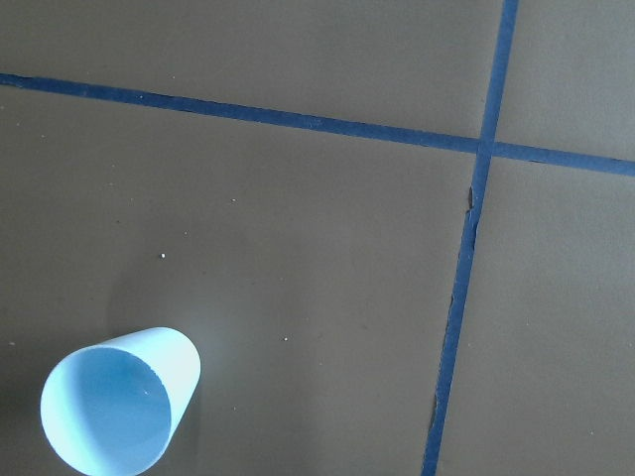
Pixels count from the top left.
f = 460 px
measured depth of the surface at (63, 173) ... 13.0 inches
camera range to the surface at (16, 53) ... 12.9 inches
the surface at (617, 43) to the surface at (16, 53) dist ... 16.5 inches
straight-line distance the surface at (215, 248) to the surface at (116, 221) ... 2.9 inches
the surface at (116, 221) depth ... 13.0 inches
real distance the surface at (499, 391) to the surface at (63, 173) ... 13.8 inches
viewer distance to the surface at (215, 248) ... 13.0 inches
